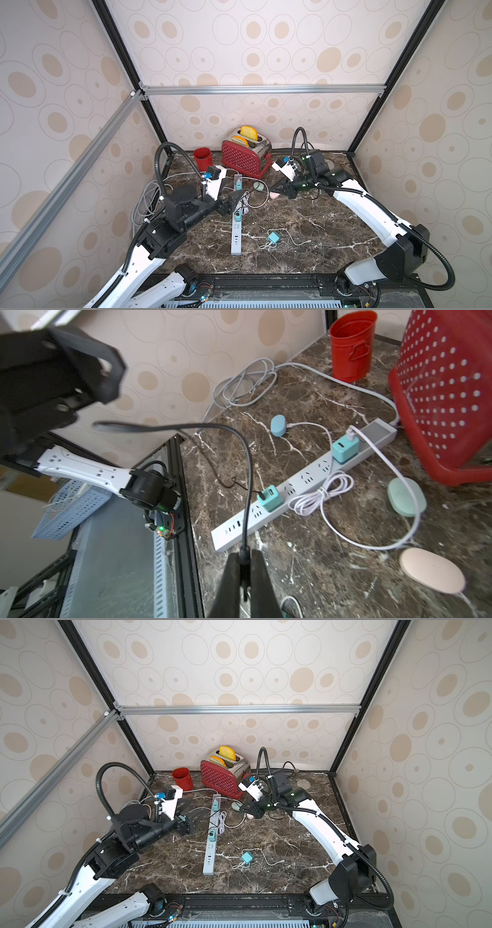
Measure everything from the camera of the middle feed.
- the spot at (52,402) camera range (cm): 15.9
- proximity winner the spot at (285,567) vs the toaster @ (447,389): toaster @ (447,389)
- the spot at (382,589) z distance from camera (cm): 25.8
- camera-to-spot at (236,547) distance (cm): 38.9
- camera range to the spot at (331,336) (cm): 40.9
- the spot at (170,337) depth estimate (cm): 52.8
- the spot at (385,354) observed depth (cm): 45.7
